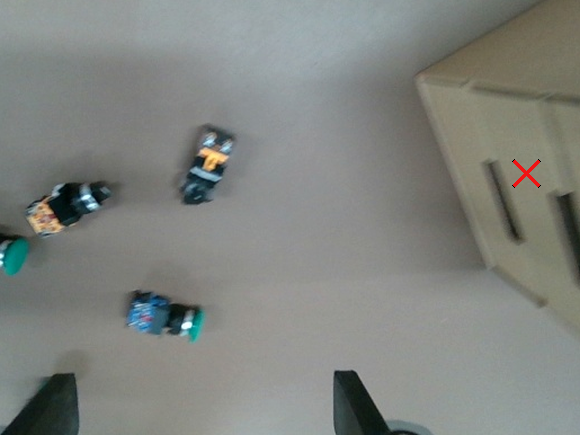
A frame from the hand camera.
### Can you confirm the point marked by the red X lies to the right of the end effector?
yep

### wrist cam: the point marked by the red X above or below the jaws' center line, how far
In tool coordinates, the vertical delta from the gripper's pointing axis to the point marked by the red X is 7.5cm up.

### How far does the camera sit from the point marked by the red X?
The point marked by the red X lies at roughly 31.7cm from the camera.

